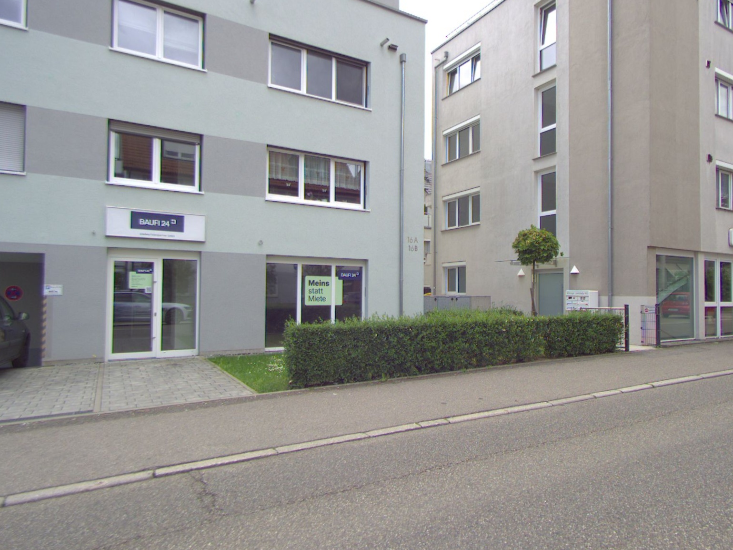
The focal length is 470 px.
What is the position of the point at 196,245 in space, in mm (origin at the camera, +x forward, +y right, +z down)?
(11005, -3897, -660)

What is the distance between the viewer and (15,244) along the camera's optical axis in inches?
371

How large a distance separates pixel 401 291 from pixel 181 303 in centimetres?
601

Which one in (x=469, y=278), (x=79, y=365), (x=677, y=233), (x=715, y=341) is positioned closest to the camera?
(x=79, y=365)

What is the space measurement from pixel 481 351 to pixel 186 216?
7134 mm

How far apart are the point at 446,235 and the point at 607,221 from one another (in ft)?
24.6

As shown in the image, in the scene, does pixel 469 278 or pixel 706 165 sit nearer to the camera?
pixel 706 165

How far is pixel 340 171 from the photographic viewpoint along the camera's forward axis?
1322 cm

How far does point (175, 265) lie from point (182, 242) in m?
1.94

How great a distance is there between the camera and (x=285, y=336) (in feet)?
24.1

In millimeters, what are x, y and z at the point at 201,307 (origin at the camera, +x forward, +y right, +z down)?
(11043, -3814, 716)

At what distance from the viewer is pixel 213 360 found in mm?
9694

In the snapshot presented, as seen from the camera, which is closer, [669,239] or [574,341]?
[574,341]

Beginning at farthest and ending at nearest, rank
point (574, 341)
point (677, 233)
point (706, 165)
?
point (706, 165)
point (677, 233)
point (574, 341)

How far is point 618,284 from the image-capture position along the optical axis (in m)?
12.8

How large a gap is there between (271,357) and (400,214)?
5.86 m

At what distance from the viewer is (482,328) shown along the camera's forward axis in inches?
352

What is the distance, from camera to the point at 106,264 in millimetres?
10352

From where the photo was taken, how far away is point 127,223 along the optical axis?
1030 centimetres

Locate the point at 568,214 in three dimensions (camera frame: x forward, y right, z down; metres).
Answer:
(14.31, 6.30, -1.80)

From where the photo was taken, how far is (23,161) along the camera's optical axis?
9496 millimetres

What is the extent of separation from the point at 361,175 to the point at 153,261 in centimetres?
580

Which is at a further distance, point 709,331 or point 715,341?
point 709,331
